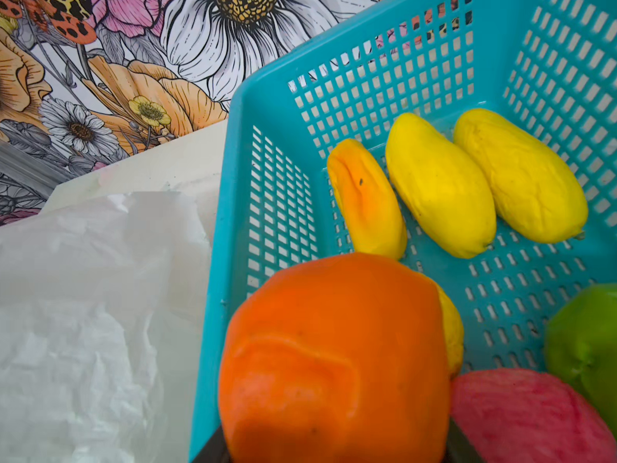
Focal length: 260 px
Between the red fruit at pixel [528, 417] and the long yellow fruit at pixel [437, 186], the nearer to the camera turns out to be the red fruit.
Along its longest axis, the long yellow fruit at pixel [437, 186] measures 114 mm.
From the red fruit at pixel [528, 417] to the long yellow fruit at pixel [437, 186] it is 128 mm.
